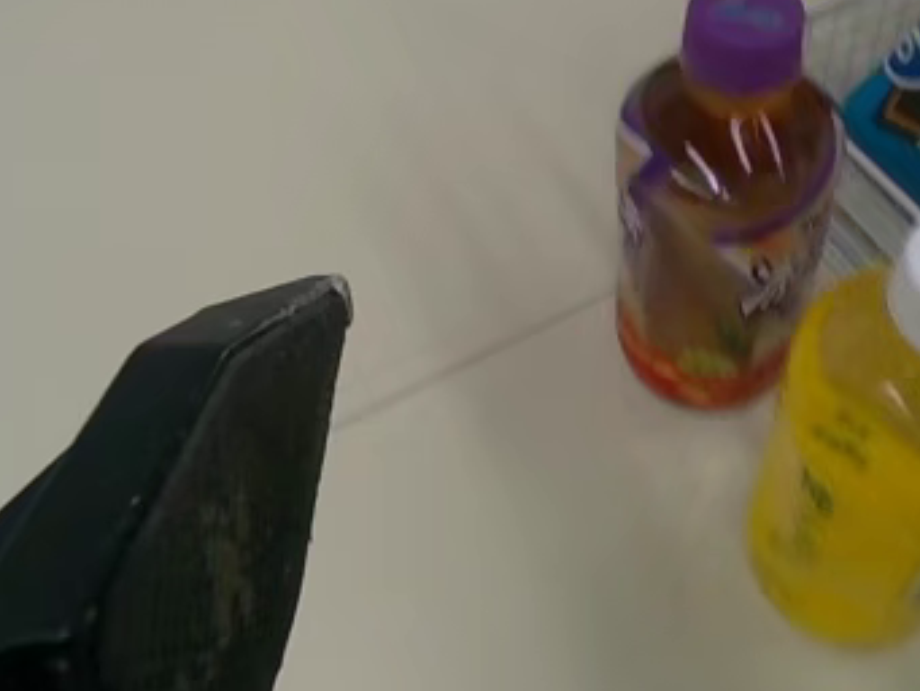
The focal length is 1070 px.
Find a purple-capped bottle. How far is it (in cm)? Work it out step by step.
Location: (729, 139)
Opposite edges: (619, 190), (832, 190)
Apparent span = 832 − 619 = 213 px
Physical span ≈ 5.8 cm
Distance = focal length × physical span / apparent span = 1070 × 5.8 / 213 = 29.1 cm
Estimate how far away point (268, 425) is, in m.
0.079
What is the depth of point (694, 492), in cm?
34.4
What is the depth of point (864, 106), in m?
0.396
